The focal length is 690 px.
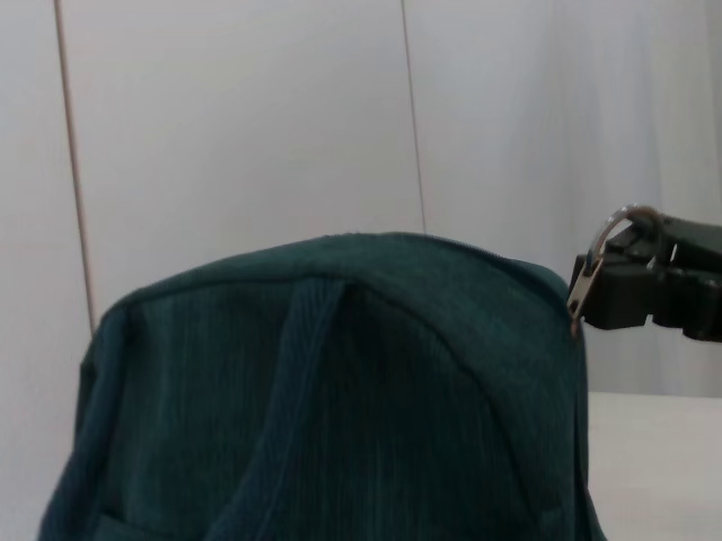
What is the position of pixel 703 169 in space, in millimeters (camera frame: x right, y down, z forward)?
(746, -223, 1482)

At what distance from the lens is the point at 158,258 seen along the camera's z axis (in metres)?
0.51

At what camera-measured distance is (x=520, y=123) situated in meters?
0.91

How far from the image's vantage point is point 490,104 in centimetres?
85.5

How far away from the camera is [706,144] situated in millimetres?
1507

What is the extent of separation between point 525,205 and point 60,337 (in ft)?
2.07

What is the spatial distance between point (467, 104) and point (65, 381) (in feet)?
1.84

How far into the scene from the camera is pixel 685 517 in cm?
49.9

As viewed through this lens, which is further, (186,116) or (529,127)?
(529,127)

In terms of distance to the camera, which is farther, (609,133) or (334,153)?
(609,133)

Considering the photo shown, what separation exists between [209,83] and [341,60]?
163mm

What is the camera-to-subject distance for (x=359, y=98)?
679 mm

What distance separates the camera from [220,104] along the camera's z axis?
555 millimetres

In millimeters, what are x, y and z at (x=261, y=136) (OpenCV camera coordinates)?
(-78, -116, 583)

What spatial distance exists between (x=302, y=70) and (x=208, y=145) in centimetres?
13.5

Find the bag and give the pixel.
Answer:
(328,384)

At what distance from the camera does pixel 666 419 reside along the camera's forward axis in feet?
2.36

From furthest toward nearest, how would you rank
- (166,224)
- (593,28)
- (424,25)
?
(593,28), (424,25), (166,224)
